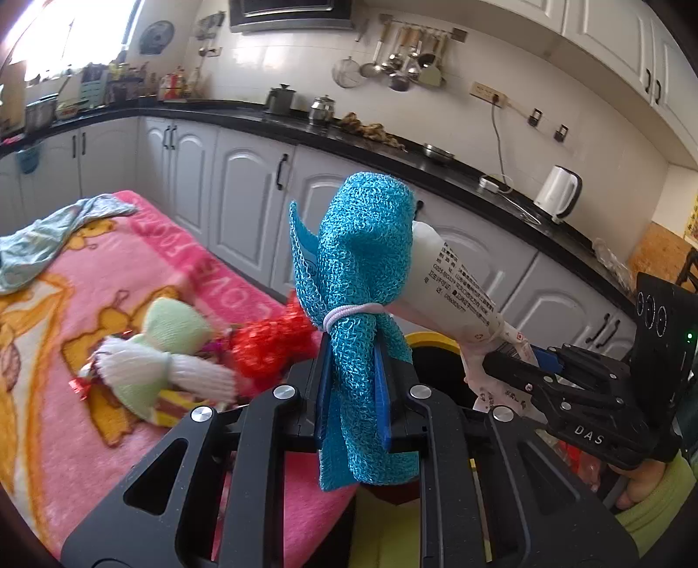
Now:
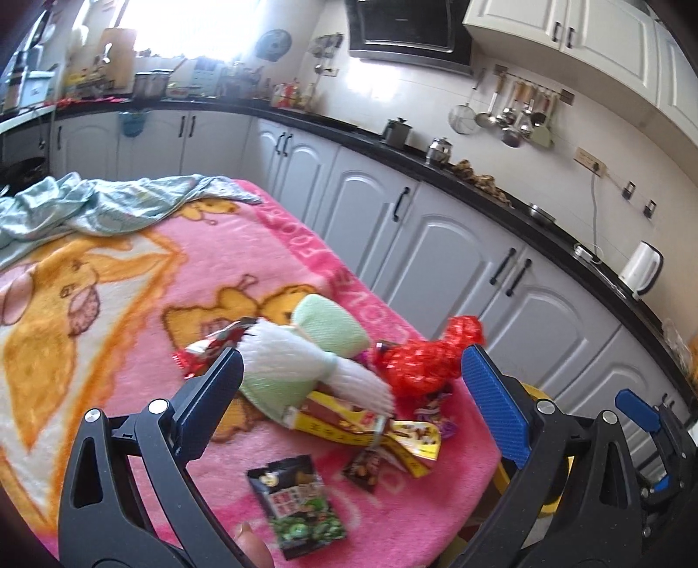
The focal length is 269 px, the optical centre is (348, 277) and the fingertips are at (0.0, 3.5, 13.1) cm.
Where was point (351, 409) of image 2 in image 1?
[193, 400]
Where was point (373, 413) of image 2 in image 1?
[215, 401]
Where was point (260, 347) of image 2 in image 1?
[108, 361]
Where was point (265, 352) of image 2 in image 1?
[113, 364]
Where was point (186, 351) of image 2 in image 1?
[78, 377]
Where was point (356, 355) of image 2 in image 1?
[201, 346]
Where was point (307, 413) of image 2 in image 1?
[160, 410]
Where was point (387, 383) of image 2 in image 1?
[229, 369]
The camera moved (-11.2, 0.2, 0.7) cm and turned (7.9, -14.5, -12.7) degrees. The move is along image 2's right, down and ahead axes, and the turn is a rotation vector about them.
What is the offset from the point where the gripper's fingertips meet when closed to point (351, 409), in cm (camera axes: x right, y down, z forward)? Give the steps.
In image 1: (193, 400)
Lens distortion: too large to triangulate
Depth ≈ 19.8 cm
Right of the camera ≈ 0.2 cm
Down from the camera ≈ 10.5 cm
Offset = (right, down, depth) - fingertips = (0.2, 10.5, 19.8) - (0.0, 3.5, 13.1) = (0.2, 7.0, 6.7) cm
Would closing now pinch that exact spot? no
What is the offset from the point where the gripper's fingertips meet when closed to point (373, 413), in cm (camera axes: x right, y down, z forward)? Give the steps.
In image 1: (215, 401)
Lens distortion: too large to triangulate
Depth ≈ 20.3 cm
Right of the camera ≈ 2.1 cm
Down from the camera ≈ 11.3 cm
Offset = (right, down, depth) - fingertips = (2.1, 11.3, 20.3) - (0.0, 3.5, 13.1) = (2.1, 7.8, 7.2) cm
Would closing now pinch that exact spot? no
